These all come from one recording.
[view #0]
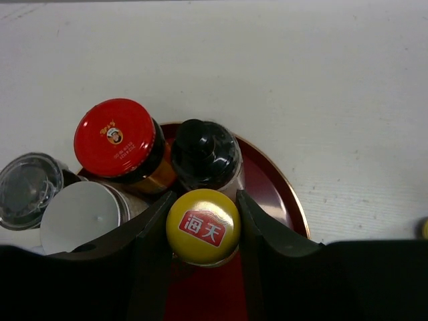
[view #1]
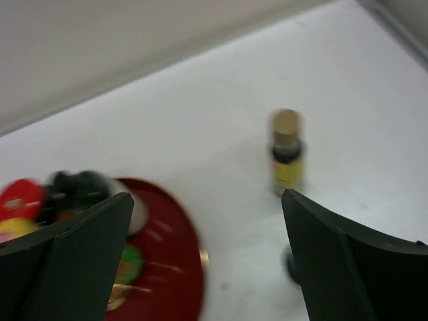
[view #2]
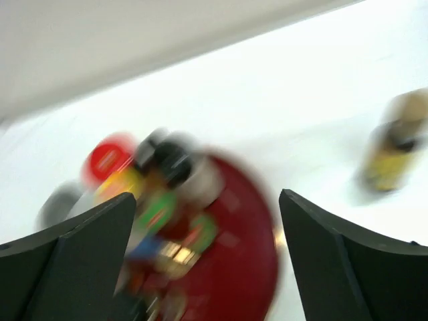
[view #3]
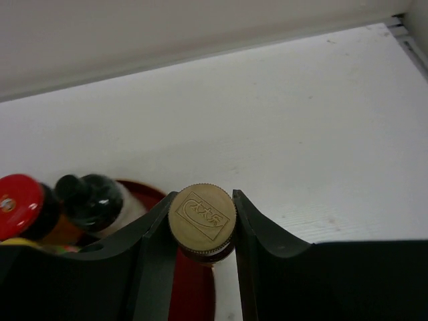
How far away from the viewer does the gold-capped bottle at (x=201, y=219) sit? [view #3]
Around 11.3 cm.

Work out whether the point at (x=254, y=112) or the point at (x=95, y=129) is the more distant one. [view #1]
The point at (x=95, y=129).

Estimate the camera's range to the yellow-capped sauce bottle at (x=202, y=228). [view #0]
Around 11.1 cm.

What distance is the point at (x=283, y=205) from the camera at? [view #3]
Around 35.4 cm.

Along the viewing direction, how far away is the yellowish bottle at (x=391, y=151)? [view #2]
Around 23.7 cm.

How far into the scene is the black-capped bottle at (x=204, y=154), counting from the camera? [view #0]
Around 19.5 cm.

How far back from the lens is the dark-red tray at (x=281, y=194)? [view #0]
Around 30.1 cm.

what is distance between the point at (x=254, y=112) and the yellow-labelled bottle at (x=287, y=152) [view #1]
Around 19.2 cm.

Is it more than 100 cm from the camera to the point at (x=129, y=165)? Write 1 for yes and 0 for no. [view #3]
0

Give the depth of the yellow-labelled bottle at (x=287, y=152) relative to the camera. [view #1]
Around 25.7 cm.

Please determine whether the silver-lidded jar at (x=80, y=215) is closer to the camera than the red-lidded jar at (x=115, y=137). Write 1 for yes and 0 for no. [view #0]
1

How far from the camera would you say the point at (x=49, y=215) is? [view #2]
Around 30.3 cm.

